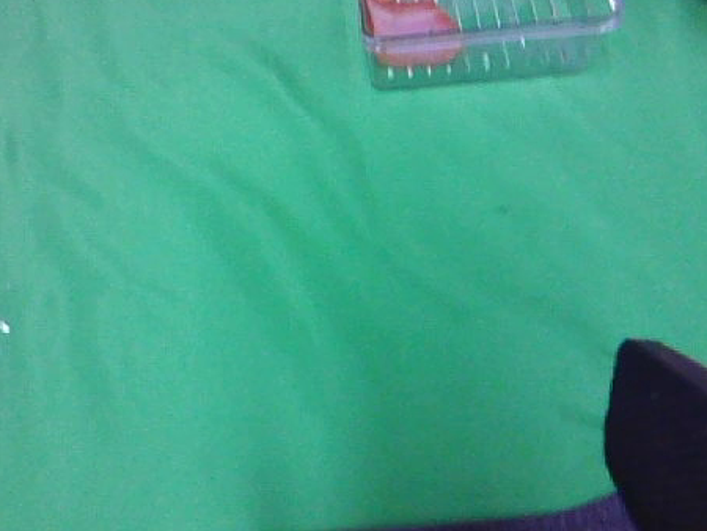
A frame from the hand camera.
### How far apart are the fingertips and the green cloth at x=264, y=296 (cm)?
About 26.4 cm from the green cloth at x=264, y=296.

